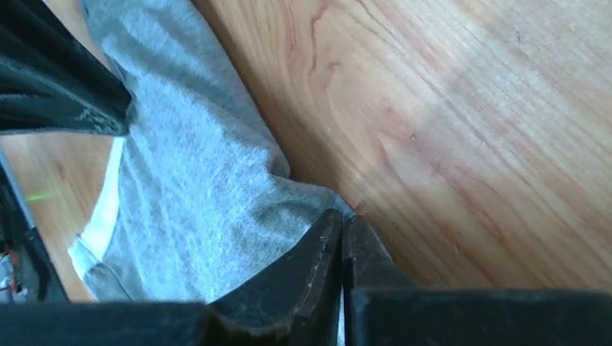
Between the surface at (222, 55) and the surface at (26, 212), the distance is 15.4 in.
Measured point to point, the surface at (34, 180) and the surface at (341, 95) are 15.4 in apart.
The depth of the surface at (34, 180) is 17.5 in.
